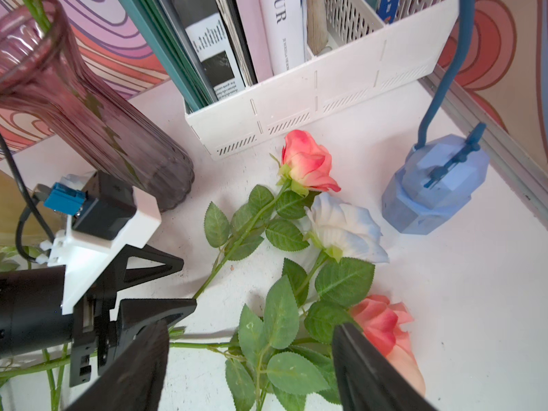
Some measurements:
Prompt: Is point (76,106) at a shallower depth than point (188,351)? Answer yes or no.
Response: yes

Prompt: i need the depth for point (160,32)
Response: ~205 mm

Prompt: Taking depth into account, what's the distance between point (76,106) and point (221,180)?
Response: ~182 mm

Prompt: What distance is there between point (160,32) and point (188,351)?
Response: ~312 mm

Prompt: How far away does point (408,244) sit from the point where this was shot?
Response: ~265 mm

